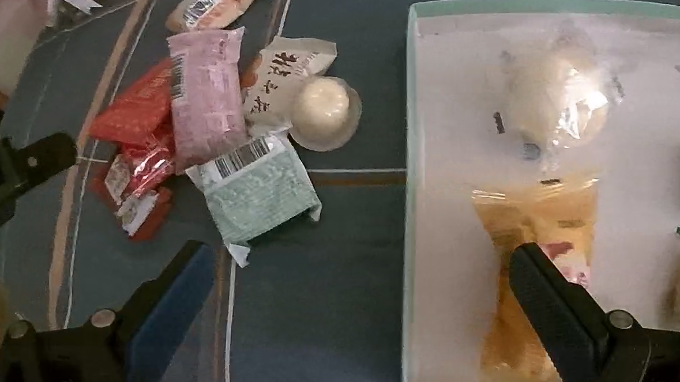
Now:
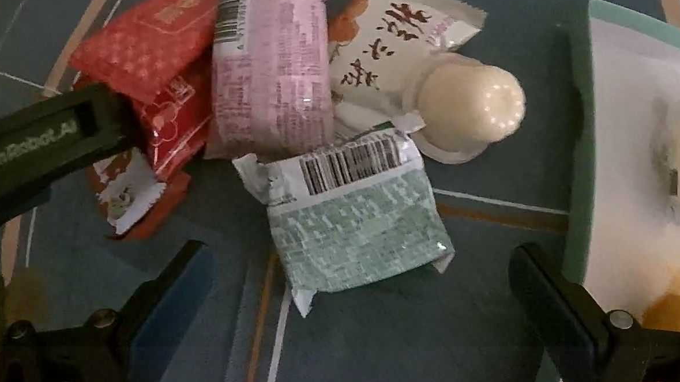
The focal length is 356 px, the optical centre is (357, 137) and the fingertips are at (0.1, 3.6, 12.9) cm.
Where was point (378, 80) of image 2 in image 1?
[270, 106]
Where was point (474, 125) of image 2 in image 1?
[312, 118]
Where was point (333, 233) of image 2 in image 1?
[238, 200]
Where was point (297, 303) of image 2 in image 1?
[232, 254]
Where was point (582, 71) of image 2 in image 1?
[410, 61]
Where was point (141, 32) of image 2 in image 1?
[131, 105]
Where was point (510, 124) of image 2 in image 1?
[335, 112]
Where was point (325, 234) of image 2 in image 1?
[234, 201]
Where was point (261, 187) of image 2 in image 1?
[200, 182]
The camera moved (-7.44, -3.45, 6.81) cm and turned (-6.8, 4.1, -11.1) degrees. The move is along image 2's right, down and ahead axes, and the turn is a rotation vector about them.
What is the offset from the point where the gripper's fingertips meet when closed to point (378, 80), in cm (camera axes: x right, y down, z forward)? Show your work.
In image 1: (270, 106)
Lens distortion: small
With the camera's turn undone = (270, 106) rotated by (6.8, -4.1, 11.1) degrees = (253, 42)
Parallax in x = 253 - 378 = -125 px
Pixels from centre = 253 - 357 = -104 px
Depth = (focal length * move right - pixels from centre * move ahead) / parallax = (356 * (-7.44) - (-104) * 6.81) / (-125) = (-2648.64 - (-708.24)) / (-125) = -1940.4 / (-125) = 15.5 cm
Right of the camera = (x - centre x) * depth / focal length = (378 - 357) * 15.5 / 356 = 0.9 cm
Down from the camera = (y - centre y) * depth / focal length = (80 - 137) * 15.5 / 356 = -2.5 cm
Offset = (right, down, depth) - fingertips = (0.9, -2.5, 15.5) - (0.1, 3.6, 12.9) = (0.8, -6.1, 2.6) cm
Between the fingers? no
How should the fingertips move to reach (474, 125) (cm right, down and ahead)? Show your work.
In image 1: (312, 118)
Lens distortion: small
With the camera's turn undone = (312, 118) rotated by (6.8, -4.1, 11.1) degrees = (294, 64)
Parallax in x = 294 - 474 = -180 px
Pixels from centre = 294 - 357 = -63 px
Depth = (focal length * move right - pixels from centre * move ahead) / parallax = (356 * (-7.44) - (-63) * 6.81) / (-180) = (-2648.64 - (-429.03)) / (-180) = -2219.61 / (-180) = 12.3 cm
Right of the camera ≈ 4.2 cm
Down from the camera ≈ -0.4 cm
Offset = (right, down, depth) - fingertips = (4.2, -0.4, 12.3) - (0.1, 3.6, 12.9) = (4.1, -4.0, -0.6) cm
Between the fingers? no
